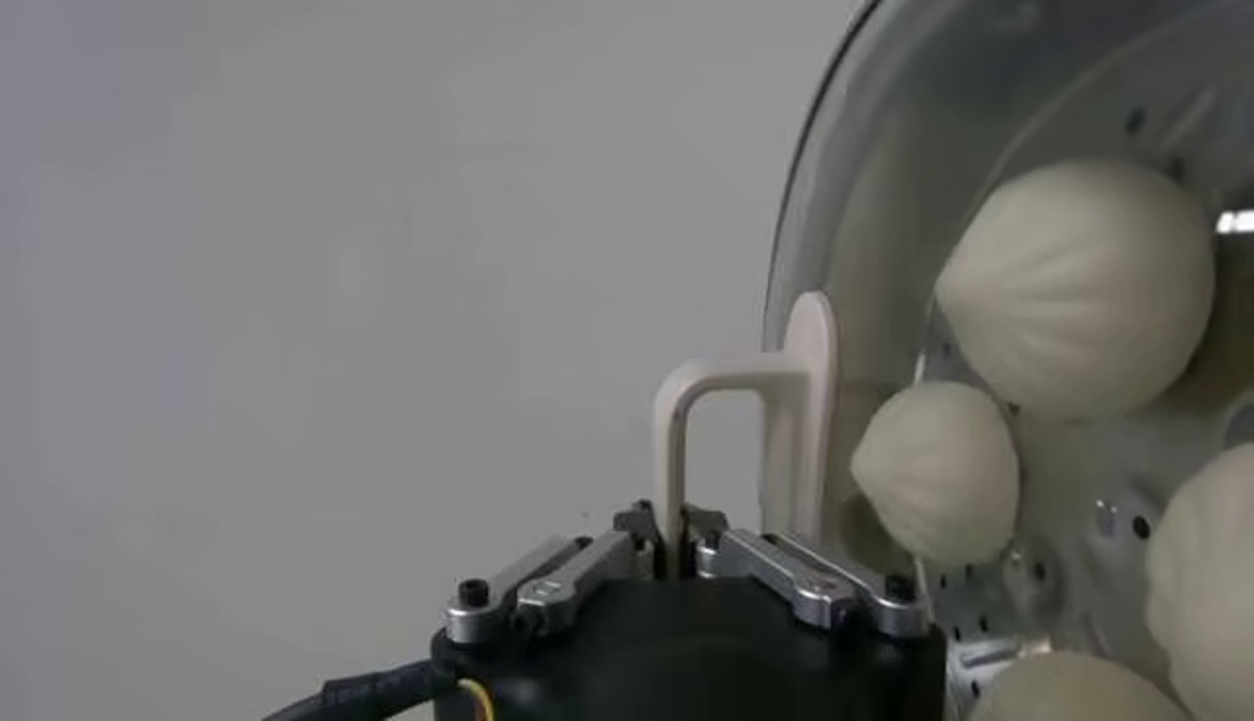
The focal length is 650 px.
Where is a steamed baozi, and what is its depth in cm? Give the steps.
Position in the image: (1074, 285)
Endpoints: (1013, 402), (1152, 171)
Size in the image = √((1152 - 1013)² + (402 - 171)²) = 270 px
Actual size ≈ 7.5 cm
Depth = focal length · actual size / size in the image = 650 · 7.5 / 270 = 18.1 cm
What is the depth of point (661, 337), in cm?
50.2
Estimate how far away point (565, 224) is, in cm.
48.7
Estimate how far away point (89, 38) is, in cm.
46.7
